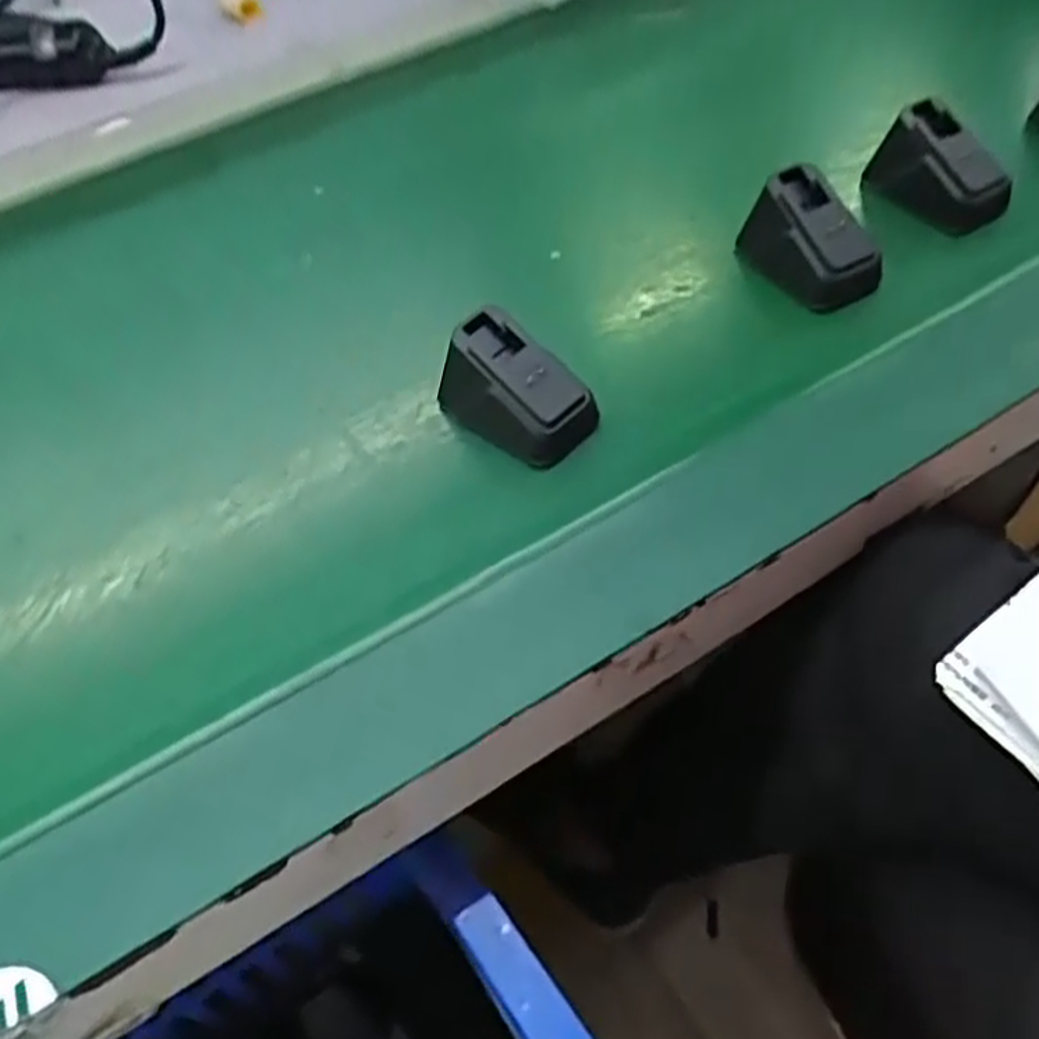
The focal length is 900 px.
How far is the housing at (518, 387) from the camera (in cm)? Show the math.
Opposite edges: (452, 333), (580, 443)
Real size ≈ 7.3 cm
Size in the image = √((580 − 452)² + (443 − 333)²) = 169 px
Distance from the camera = focal length × real size ÷ size in the image = 900 × 7.3 ÷ 169 = 38.9 cm
